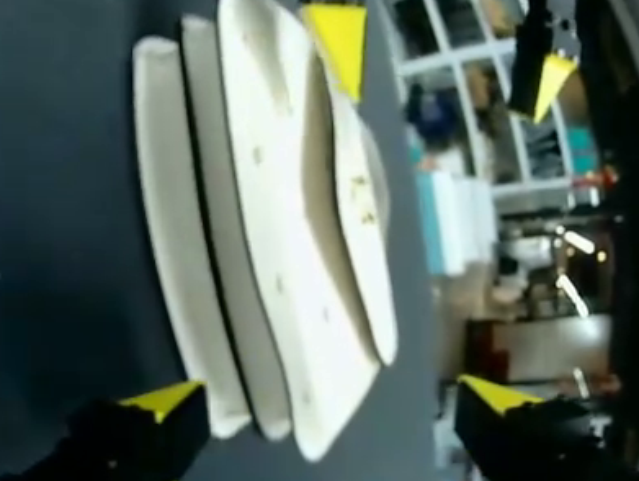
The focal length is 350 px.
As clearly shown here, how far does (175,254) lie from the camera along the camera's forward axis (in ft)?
0.46

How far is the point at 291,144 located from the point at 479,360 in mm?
4747

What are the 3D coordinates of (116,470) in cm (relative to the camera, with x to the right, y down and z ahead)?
(-4.2, 4.6, 5.0)

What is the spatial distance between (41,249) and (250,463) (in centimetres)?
15.5

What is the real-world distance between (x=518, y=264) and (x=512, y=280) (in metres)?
0.23

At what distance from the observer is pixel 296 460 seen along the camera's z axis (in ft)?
0.66

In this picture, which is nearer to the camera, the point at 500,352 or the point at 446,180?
the point at 446,180

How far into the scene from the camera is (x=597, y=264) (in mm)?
3258

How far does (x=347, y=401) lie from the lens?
156 millimetres

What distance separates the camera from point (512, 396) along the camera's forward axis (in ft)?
0.26

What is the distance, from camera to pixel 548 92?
131mm

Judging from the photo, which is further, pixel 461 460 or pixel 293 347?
pixel 461 460

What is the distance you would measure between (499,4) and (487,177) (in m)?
1.60

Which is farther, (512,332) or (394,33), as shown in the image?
(512,332)

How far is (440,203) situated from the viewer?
165.2cm

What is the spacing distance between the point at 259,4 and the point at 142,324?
0.15 metres

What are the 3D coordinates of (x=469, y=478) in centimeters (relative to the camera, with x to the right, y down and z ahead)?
(162.5, 258.3, 287.2)

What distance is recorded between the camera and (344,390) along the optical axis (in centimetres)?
15.6

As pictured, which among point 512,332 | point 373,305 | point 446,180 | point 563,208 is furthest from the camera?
point 512,332

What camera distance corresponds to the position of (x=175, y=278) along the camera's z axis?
141 mm

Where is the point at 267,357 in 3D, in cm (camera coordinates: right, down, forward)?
(-2.1, 4.7, 13.3)

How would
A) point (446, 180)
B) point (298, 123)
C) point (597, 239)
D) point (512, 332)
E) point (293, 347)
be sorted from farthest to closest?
point (512, 332) > point (597, 239) > point (446, 180) > point (298, 123) > point (293, 347)

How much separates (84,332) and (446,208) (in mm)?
1723
